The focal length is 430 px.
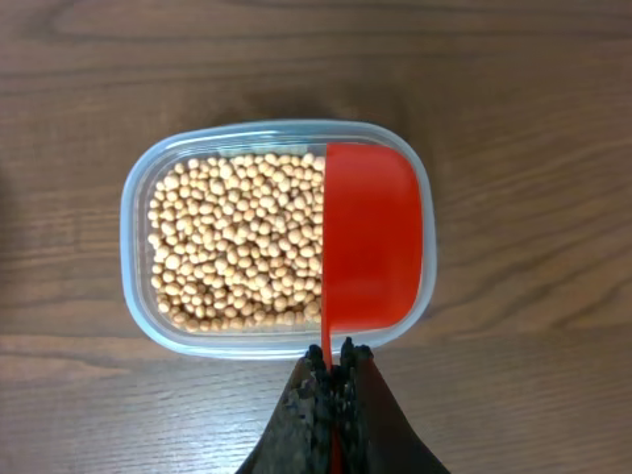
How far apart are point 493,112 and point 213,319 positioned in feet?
0.75

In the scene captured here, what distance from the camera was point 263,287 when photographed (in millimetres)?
234

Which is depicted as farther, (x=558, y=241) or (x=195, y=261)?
(x=558, y=241)

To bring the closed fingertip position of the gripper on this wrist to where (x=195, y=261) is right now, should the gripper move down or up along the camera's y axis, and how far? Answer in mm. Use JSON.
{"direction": "up", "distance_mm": 21}

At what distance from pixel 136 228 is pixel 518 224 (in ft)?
0.79

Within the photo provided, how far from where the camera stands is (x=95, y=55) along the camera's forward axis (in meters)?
0.30

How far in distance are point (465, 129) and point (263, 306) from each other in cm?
18.1

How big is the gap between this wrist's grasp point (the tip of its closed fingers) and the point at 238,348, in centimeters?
12.5

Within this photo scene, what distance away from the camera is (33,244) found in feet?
0.96

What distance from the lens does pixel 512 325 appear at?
0.28 metres

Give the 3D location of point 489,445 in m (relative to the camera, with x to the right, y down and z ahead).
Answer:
(0.115, 0.139, 0.281)

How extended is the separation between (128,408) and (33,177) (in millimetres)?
172

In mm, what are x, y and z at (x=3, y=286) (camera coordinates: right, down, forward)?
(-214, 34, 293)

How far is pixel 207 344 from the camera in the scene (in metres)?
0.21

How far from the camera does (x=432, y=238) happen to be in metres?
0.22

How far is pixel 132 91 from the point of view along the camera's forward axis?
297 millimetres

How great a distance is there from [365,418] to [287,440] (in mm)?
12

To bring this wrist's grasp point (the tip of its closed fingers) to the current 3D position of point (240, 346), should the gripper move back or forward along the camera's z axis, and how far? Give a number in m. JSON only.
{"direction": "forward", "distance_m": 0.117}

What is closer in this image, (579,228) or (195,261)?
(195,261)

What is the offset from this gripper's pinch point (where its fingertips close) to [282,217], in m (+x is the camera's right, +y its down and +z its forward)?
(-0.020, -0.045, 0.140)

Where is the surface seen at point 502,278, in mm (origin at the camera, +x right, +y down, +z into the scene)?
(126, 28, 286)

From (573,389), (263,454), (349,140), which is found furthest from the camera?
(573,389)

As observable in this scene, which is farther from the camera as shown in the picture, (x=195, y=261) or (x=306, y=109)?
(x=306, y=109)

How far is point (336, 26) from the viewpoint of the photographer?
0.30 metres

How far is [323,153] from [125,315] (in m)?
0.17

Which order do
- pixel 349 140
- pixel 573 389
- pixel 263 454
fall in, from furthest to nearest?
pixel 573 389 > pixel 349 140 > pixel 263 454

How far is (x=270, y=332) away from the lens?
0.759 ft
